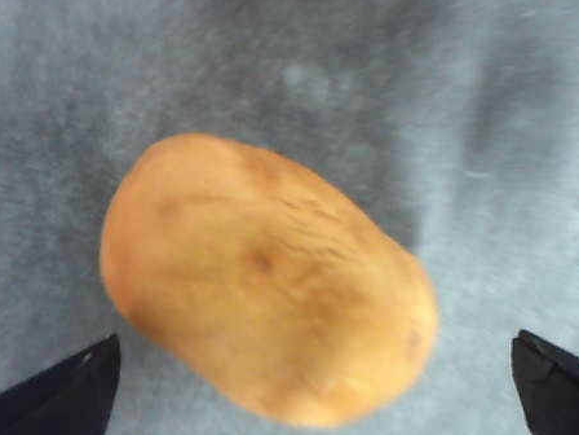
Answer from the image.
distance from camera to pixel 447,273 = 205 mm
camera range to pixel 137,137 = 174 mm
d(pixel 447,273, pixel 491,231) = 23 mm
pixel 491,231 camera depth = 207 mm
